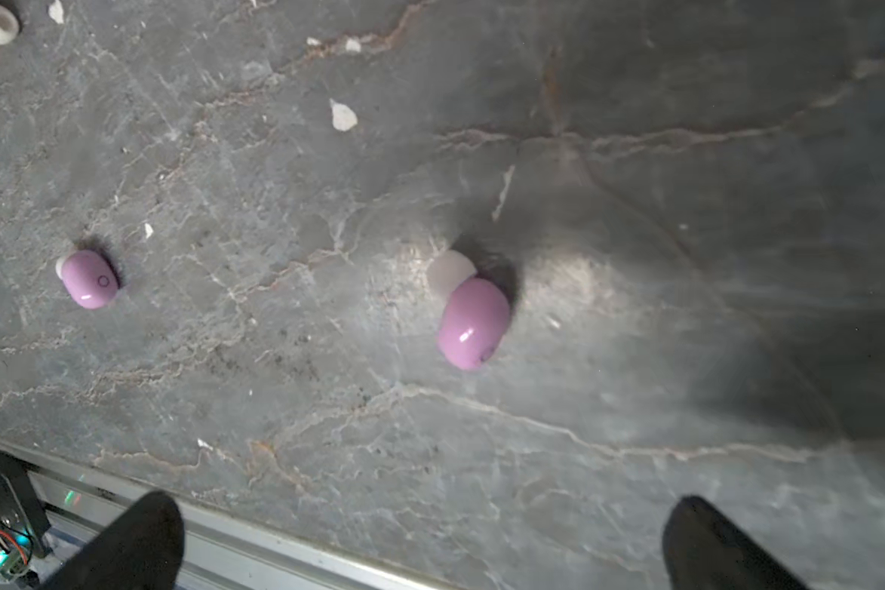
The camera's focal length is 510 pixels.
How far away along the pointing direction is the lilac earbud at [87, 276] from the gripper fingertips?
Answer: About 10.4 centimeters along the axis.
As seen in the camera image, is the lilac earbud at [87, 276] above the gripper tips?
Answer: Yes.
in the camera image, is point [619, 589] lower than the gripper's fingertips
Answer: Yes.
